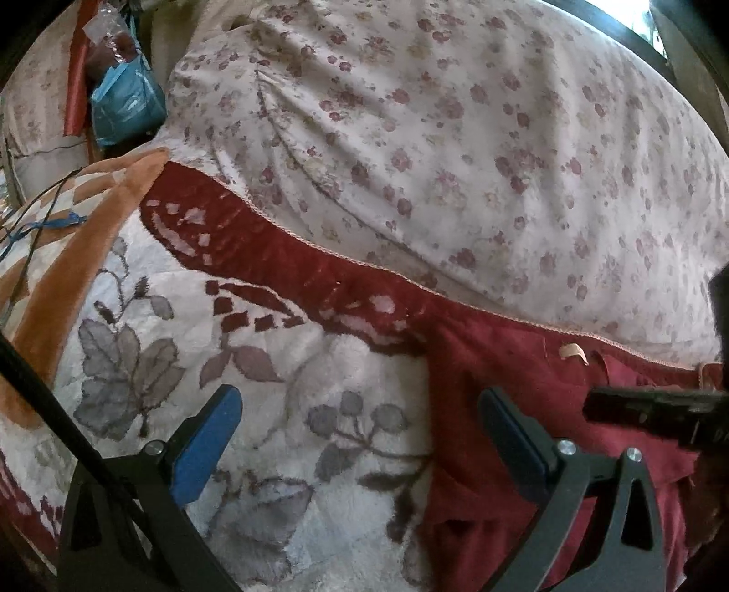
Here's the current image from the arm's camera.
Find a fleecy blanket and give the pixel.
(254,392)
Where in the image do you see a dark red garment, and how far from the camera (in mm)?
(538,378), 193 mm
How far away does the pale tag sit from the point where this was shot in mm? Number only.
251
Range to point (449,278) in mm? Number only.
334
